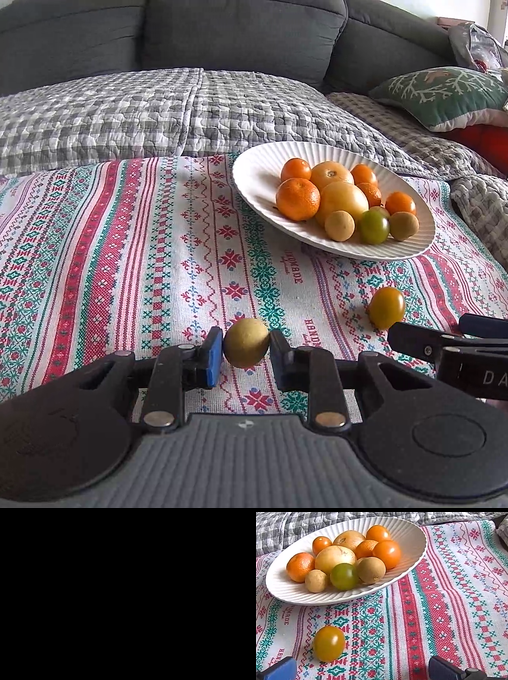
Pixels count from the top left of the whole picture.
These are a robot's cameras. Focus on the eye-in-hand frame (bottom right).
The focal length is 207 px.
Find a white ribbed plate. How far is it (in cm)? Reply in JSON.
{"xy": [408, 533], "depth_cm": 25.8}
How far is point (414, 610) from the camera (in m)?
0.191
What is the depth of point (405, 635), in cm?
17.9
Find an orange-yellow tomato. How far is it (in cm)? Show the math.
Pixel: (329, 643)
Opposite edges: (329, 625), (329, 662)
Size in the image = 662 − 625 = 37 px
True size ≈ 3.2 cm
Depth = focal length × true size / size in the image = 207 × 3.2 / 37 = 17.9 cm
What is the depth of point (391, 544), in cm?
20.9
